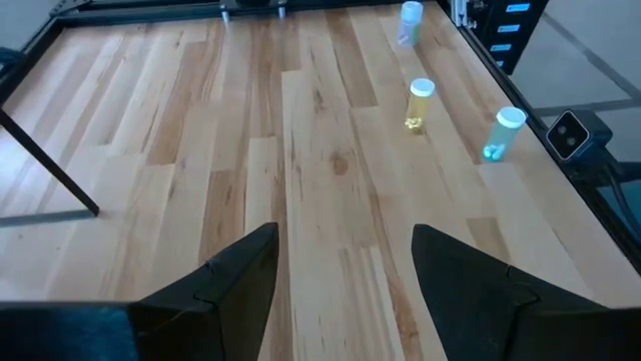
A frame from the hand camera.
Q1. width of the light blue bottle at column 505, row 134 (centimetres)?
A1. I'd say 2.6 cm.

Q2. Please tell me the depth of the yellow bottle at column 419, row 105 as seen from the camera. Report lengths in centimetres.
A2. About 39.0 cm from the camera.

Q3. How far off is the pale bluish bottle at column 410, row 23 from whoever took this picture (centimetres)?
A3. I'd say 51.0 cm.

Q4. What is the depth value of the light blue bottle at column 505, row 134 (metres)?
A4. Somewhere near 0.352 m.

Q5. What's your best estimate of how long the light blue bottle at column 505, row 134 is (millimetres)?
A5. Probably 66 mm.

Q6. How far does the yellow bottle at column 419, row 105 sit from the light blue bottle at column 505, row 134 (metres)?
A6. My estimate is 0.100 m.

